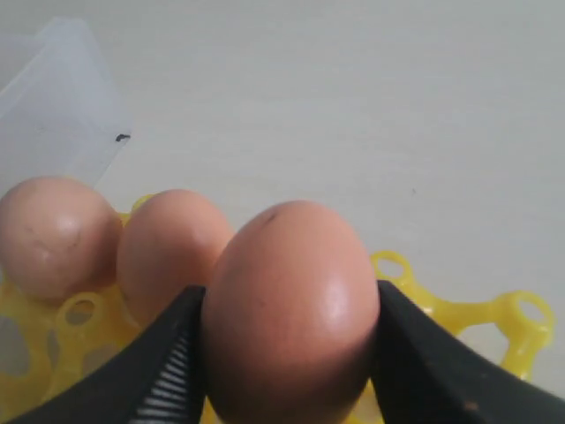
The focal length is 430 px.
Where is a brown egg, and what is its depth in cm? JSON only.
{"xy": [291, 305], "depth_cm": 8.9}
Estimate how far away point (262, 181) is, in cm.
23.7
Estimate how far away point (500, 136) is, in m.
0.25
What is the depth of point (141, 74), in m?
0.29
